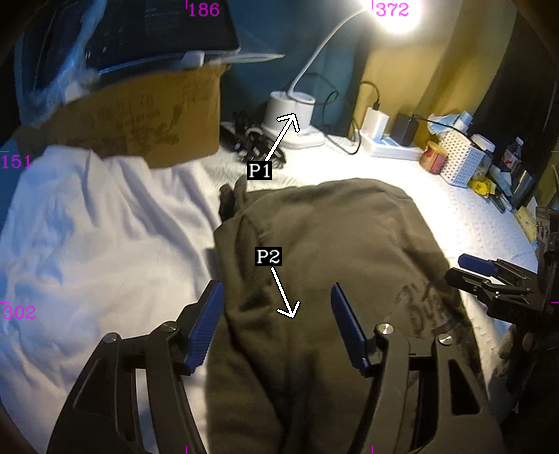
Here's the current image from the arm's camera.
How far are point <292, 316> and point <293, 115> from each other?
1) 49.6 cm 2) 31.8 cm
2) 31.8 cm
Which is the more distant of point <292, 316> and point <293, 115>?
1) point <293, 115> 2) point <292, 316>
1) point <293, 115>
